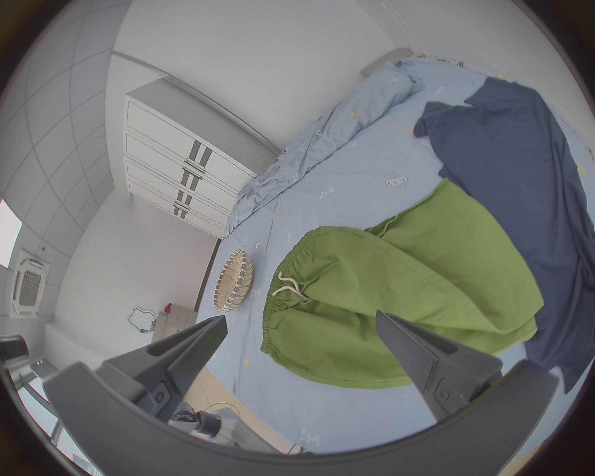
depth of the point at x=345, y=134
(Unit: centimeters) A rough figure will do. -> About 55 centimeters
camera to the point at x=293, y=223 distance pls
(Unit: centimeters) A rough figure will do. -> About 58 centimeters
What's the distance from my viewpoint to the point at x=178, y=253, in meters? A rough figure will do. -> About 2.87 meters
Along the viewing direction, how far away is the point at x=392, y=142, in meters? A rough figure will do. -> About 0.38 meters
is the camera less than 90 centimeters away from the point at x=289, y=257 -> Yes
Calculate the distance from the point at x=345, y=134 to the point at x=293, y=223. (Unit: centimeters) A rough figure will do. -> About 41 centimeters
